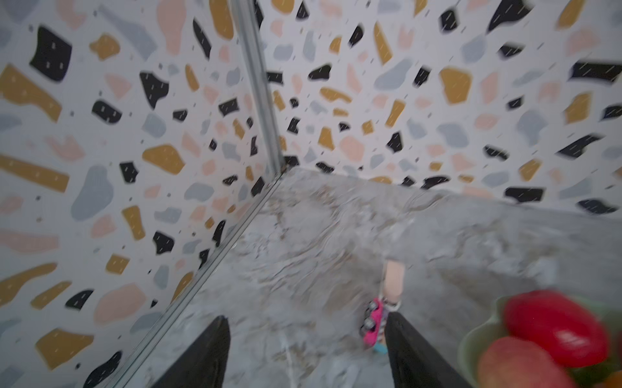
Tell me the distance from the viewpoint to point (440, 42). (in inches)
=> approx. 12.8 in
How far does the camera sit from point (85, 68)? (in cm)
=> approx. 24.4 cm
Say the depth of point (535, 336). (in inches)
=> approx. 7.1 in
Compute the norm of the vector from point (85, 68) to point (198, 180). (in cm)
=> approx. 19.4 cm
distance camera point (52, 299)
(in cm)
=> approx. 25.2 cm
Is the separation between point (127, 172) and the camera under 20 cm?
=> no
